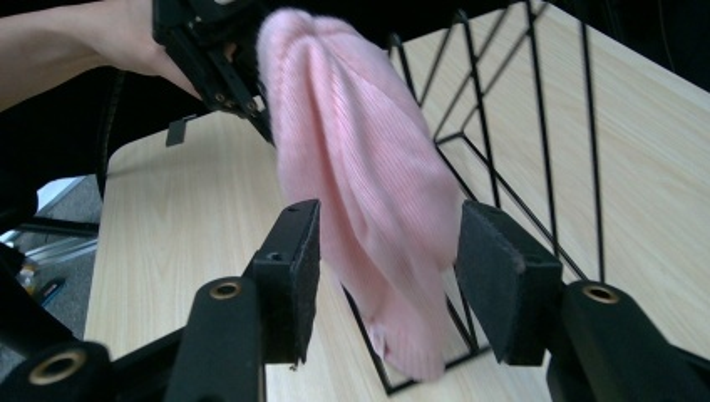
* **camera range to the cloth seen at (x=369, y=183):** 139 millimetres
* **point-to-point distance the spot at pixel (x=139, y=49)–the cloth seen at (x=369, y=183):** 229 millimetres
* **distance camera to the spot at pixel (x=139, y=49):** 263 millimetres
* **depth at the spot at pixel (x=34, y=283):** 1202 millimetres
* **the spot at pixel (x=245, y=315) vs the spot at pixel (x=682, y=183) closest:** the spot at pixel (x=245, y=315)
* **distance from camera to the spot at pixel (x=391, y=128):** 144 millimetres
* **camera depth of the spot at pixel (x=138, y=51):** 264 millimetres
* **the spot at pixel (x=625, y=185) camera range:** 301 millimetres
